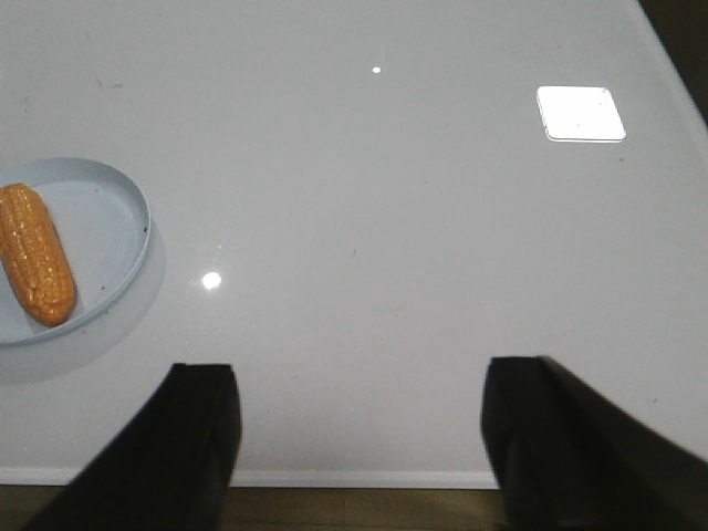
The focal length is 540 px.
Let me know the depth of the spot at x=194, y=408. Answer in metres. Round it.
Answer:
Maybe 0.09 metres.
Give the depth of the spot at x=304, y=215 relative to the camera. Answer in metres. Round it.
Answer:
That's 0.48 metres.
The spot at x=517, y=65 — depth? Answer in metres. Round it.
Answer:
Estimated at 0.61 metres.
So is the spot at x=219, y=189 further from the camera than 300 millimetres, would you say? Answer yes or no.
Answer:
yes
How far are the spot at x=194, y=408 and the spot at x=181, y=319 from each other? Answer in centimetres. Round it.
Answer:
My estimate is 34 centimetres.
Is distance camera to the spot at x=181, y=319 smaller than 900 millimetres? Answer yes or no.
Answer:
yes
